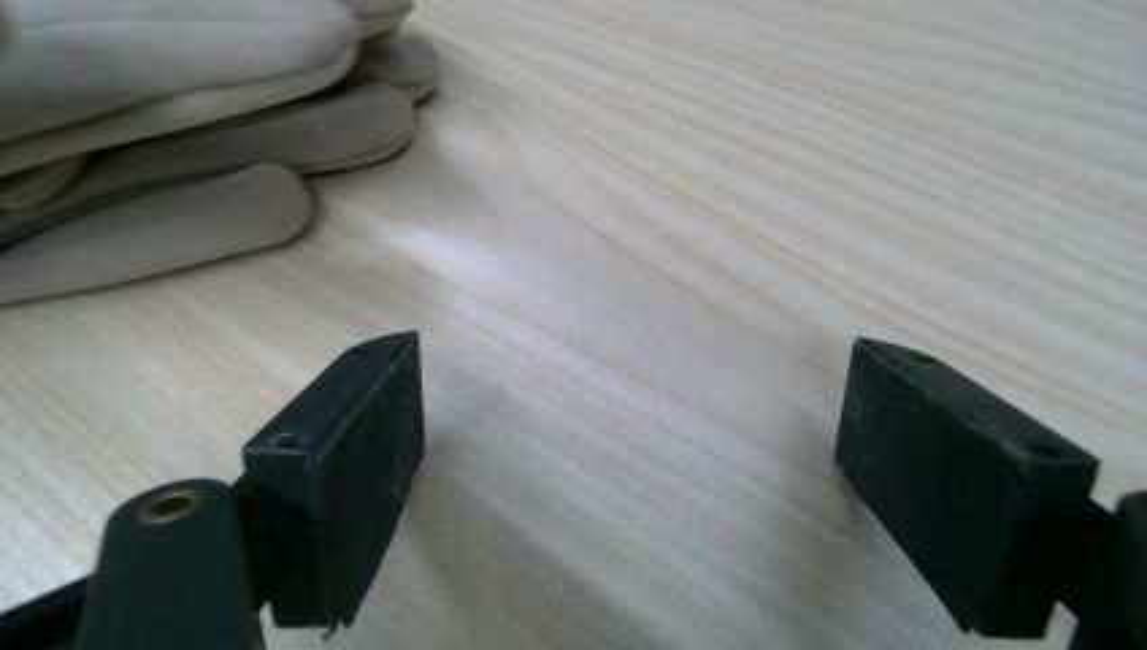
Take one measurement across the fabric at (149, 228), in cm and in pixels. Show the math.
Actual span ~ 1.6 cm
Edge pixels: (141, 196), (161, 272)
Span in the image = sqrt((161 - 141)**2 + (272 - 196)**2) = 79 px
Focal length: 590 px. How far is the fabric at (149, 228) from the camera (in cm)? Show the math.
Depth = focal length * actual span / span in the image = 590 * 1.6 / 79 = 11.9 cm
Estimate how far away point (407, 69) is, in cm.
14.4
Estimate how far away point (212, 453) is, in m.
0.104
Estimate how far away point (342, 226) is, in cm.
13.1
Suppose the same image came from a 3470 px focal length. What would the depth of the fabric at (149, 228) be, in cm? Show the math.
Depth = focal length * actual span / span in the image = 3470 * 1.6 / 79 = 70.3 cm
